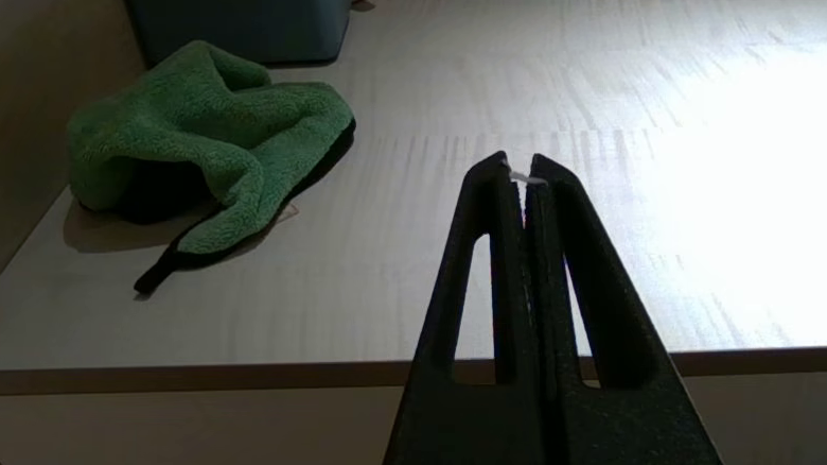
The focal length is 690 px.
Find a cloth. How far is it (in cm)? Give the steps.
Location: (212, 133)
Opposite edges: (111, 211), (303, 83)
Size in the image = sqrt((303 - 111)^2 + (211 - 83)^2) = 231 px
True size: about 14.8 cm
Depth = focal length * true size / size in the image = 690 * 14.8 / 231 = 44.2 cm
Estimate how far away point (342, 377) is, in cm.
34.2
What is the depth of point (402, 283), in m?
0.377
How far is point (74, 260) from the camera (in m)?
0.405
